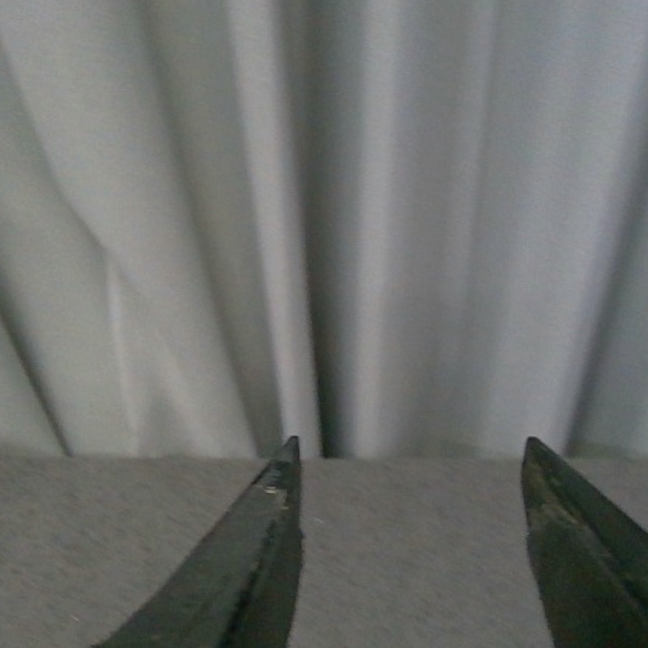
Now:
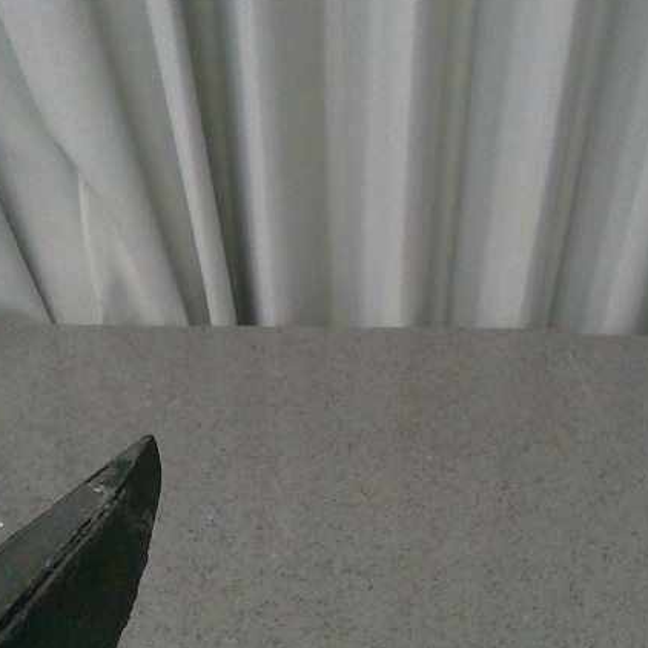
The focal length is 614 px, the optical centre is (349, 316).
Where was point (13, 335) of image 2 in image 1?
[9, 474]
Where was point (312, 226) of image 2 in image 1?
[432, 324]
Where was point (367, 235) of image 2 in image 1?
[510, 338]
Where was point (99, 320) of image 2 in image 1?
[128, 446]
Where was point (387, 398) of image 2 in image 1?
hidden
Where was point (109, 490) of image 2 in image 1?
on the gripper
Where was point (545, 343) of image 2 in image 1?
out of view
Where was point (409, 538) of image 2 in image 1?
out of view
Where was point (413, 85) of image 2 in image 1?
[620, 139]
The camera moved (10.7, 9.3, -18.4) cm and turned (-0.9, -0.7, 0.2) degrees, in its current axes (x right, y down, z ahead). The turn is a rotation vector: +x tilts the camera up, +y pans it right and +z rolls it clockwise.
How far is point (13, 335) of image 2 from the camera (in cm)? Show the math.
Match in image 1: (9, 474)
Lens distortion: small
Without the rotation = (9, 474) rotated by (0.9, 0.7, -0.2) degrees = (21, 464)
Shift in y = 464 − 335 = 129 px
Pixels from centre = 464 − 316 = 148 px
Depth = (focal length × move down − pixels from centre × move ahead) / shift = (614 × 9.3 − 148 × (-18.4)) / 129 = (5710.2 − (-2723.2)) / 129 = 8433.4 / 129 = 65.4 cm
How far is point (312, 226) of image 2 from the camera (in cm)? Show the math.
Match in image 1: (432, 324)
Lens distortion: small
Without the rotation = (432, 324) rotated by (0.9, 0.7, -0.2) degrees = (440, 314)
Shift in x = 440 − 312 = 128 px
Pixels from centre = 440 − 349 = 91 px
Depth = (focal length × move right − pixels from centre × move ahead) / shift = (614 × 10.7 − 91 × (-18.4)) / 128 = (6569.8 − (-1674.4)) / 128 = 8244.2 / 128 = 64.4 cm
